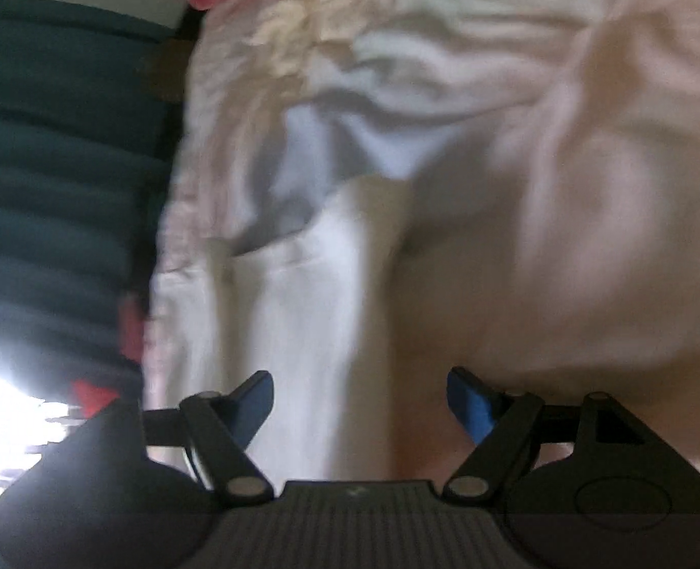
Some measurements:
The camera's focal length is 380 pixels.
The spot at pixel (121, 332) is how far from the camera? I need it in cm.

142.6

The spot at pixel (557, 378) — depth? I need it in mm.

118

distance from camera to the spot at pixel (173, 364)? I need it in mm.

477

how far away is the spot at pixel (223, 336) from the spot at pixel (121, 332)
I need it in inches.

56.6

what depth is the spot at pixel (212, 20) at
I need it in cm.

55.1

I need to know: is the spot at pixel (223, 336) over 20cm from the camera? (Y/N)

Y.

